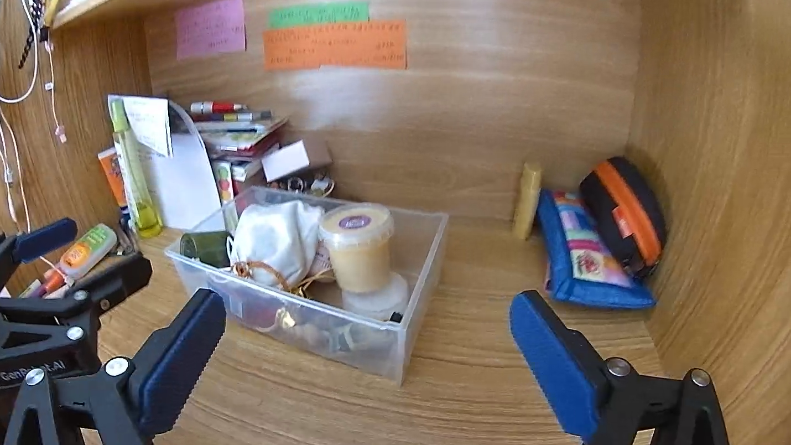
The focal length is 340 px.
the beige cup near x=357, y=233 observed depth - 11.3 inches
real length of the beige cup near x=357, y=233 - 3.3 inches
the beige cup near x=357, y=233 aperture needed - 2.1 inches
